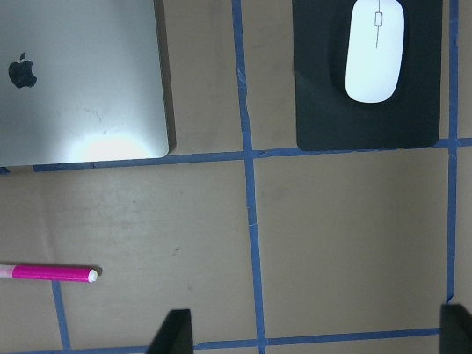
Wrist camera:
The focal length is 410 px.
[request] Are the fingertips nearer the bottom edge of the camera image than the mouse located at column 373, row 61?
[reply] Yes.
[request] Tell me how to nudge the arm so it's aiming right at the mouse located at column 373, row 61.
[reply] Approximately 8.4 centimeters to the right and 14.1 centimeters up.
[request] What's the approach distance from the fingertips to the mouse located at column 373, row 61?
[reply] Approximately 29.3 centimeters.
